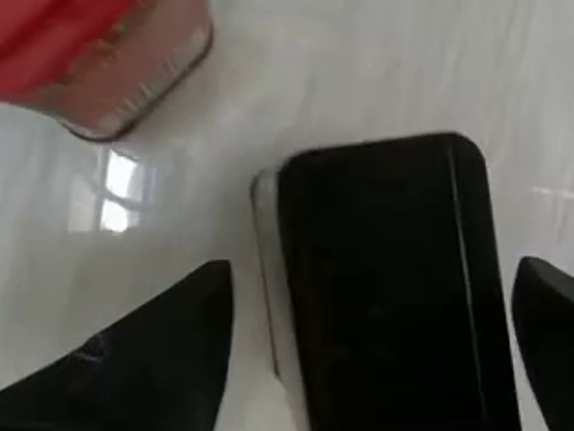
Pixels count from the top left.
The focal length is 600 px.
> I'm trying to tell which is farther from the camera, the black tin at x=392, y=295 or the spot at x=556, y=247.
The farther one is the spot at x=556, y=247.
